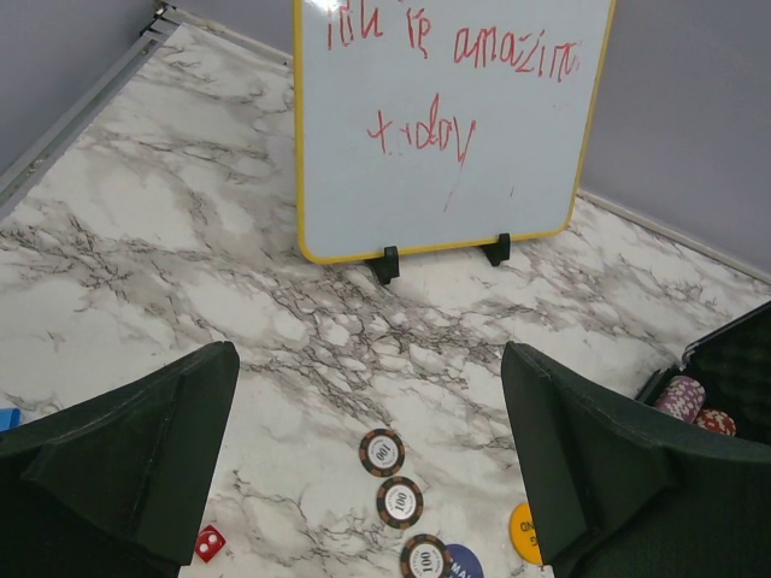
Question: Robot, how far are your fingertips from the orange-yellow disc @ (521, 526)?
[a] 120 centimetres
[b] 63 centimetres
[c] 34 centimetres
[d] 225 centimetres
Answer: c

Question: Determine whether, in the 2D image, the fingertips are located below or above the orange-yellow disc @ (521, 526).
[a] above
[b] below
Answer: a

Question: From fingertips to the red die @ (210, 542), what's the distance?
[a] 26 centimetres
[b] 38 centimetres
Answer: a

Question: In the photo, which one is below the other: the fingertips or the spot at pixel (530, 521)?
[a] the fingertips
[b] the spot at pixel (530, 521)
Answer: b

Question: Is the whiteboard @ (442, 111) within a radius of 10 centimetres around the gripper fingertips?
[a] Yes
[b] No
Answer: b

